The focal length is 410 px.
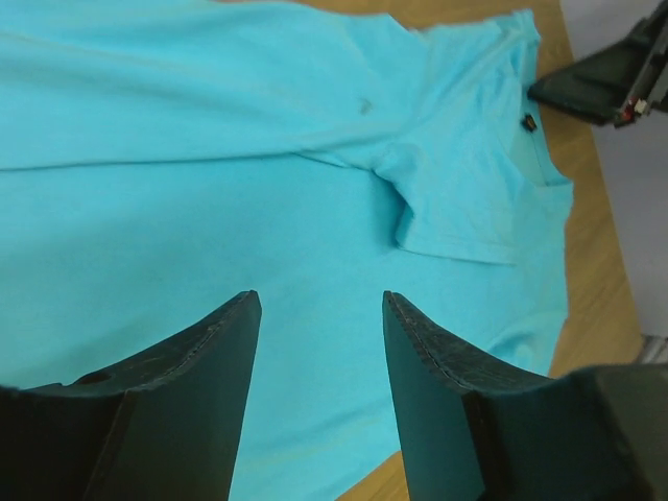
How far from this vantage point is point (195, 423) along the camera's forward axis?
0.082 metres

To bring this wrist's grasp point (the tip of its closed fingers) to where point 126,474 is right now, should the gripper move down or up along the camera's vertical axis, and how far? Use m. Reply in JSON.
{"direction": "down", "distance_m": 0.017}

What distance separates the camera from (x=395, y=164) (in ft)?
0.979

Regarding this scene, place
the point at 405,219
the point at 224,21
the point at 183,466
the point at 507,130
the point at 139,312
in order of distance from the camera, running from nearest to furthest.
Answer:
the point at 183,466 < the point at 139,312 < the point at 224,21 < the point at 405,219 < the point at 507,130

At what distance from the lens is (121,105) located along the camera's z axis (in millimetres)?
206

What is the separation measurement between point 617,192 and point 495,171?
0.258m

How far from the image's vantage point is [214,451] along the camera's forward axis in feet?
0.312

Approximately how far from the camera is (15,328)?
0.180m

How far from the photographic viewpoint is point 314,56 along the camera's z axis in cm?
27.7

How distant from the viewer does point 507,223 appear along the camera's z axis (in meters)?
0.384

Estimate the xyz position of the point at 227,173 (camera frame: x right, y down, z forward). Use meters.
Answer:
(-0.064, -0.048, 0.239)

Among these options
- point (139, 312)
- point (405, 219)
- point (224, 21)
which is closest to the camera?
point (139, 312)

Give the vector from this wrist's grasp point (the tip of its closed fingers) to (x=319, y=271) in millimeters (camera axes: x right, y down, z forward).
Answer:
(-5, -6, 121)

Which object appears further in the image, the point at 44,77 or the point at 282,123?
the point at 282,123

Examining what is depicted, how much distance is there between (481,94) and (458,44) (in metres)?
0.049

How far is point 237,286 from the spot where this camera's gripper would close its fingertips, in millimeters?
103

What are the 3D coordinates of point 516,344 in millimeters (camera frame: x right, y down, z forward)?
(168, 83, 380)

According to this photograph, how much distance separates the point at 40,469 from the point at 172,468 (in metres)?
0.031

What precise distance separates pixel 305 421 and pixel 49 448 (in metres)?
0.229

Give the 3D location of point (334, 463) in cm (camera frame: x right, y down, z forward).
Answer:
(-0.2, 13.8, 26.9)

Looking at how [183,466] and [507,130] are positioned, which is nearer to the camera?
[183,466]

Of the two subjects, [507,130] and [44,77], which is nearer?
[44,77]

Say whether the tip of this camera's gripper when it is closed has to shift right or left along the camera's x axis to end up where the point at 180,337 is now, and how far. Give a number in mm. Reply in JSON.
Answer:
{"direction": "left", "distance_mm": 32}

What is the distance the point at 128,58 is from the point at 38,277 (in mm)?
118

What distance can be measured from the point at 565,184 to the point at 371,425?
0.328 meters

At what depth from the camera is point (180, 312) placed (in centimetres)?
22.0

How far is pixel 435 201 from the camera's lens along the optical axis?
12.93 inches
